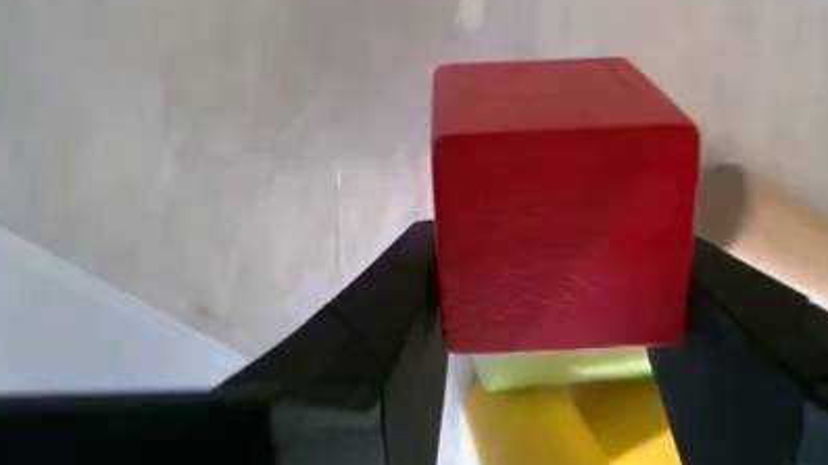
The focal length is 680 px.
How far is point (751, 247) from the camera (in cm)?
17.6
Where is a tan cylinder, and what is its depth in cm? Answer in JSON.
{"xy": [756, 219], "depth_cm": 17.7}
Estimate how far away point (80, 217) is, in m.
0.17
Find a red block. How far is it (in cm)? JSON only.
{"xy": [566, 144], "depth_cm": 7.6}
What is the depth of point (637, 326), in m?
0.08
